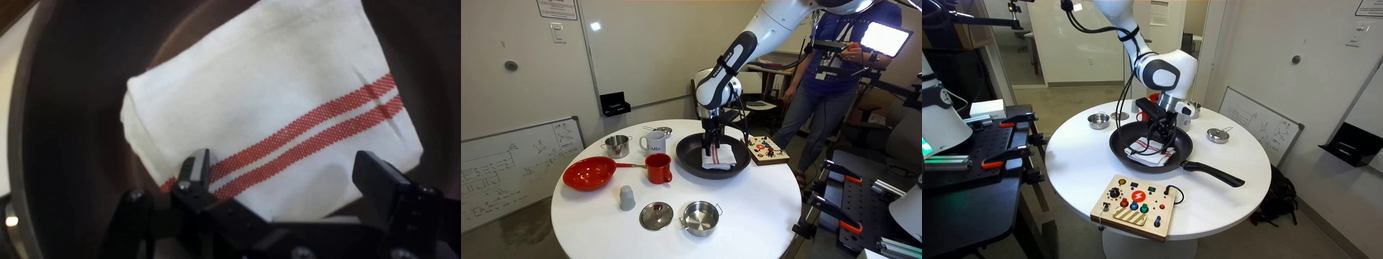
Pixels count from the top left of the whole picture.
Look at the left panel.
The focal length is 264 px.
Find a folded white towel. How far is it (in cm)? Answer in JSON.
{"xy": [259, 93], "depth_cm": 15.4}
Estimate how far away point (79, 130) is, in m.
0.157
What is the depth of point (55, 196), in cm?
14.5
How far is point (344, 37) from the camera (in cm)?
14.9
